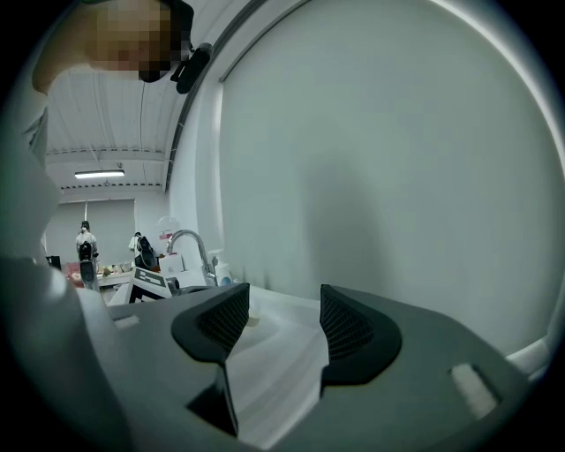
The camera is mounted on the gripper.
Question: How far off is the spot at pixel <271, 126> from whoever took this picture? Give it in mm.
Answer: 495

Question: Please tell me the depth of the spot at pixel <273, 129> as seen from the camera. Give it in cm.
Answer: 48.9

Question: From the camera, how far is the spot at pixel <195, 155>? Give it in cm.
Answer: 71.8

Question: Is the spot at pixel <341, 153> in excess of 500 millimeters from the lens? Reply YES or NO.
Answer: NO.

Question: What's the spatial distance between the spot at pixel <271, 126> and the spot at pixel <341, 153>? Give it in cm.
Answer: 34.4

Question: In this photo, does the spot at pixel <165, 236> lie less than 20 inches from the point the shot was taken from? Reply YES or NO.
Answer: NO.

